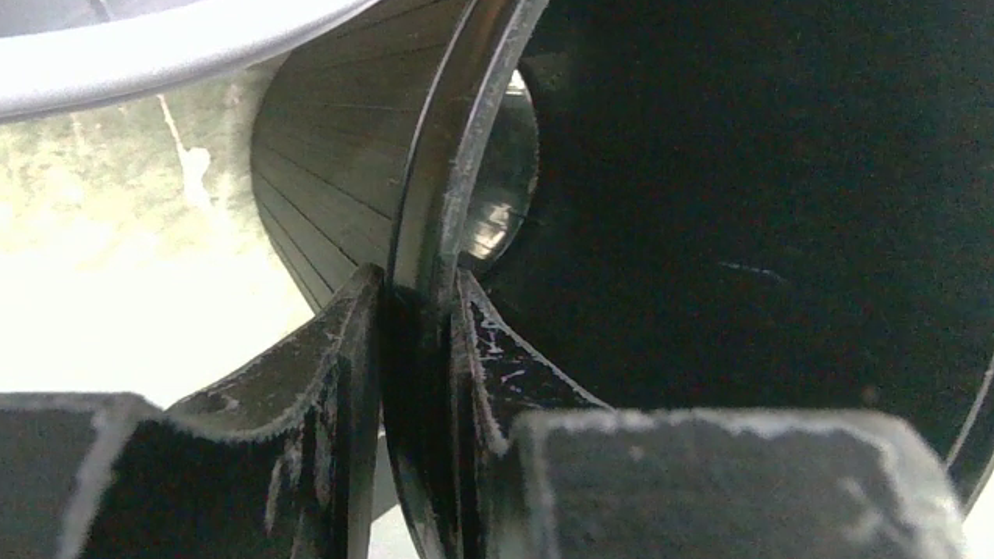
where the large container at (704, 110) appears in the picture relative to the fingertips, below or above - above
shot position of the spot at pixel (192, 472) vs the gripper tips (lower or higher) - lower
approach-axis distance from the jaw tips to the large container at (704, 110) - 13.0 centimeters
